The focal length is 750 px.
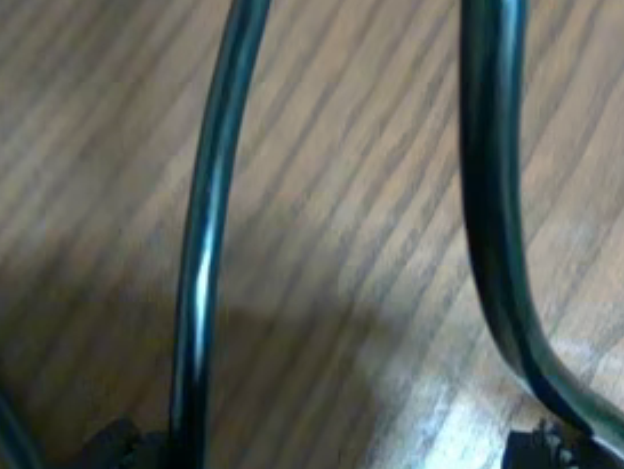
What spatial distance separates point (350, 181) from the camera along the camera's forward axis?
0.126 m

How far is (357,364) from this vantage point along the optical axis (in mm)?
120

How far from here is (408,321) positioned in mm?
123

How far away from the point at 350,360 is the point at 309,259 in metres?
0.017

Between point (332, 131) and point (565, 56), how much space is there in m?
0.050

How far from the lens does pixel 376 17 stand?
13.2 centimetres

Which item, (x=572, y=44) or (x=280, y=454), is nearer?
(x=280, y=454)

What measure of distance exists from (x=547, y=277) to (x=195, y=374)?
63mm

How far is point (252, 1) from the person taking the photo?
4.96 inches

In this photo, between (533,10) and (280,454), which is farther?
(533,10)

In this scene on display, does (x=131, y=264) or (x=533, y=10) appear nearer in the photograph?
(x=131, y=264)

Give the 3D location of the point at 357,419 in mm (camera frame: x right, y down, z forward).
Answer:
(7, 29, 119)

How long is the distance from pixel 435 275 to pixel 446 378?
17mm

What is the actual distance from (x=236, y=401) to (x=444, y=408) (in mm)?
34

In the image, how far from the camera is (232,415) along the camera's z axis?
115 millimetres

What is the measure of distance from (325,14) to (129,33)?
3.4 cm

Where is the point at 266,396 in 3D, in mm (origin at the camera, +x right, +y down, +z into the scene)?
(-7, 25, 116)

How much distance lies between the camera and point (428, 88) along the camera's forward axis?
0.433ft

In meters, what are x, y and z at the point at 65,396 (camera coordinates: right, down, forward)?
(-0.036, 0.024, 0.111)

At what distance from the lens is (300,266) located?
121 mm

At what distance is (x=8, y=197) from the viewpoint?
11.4 cm
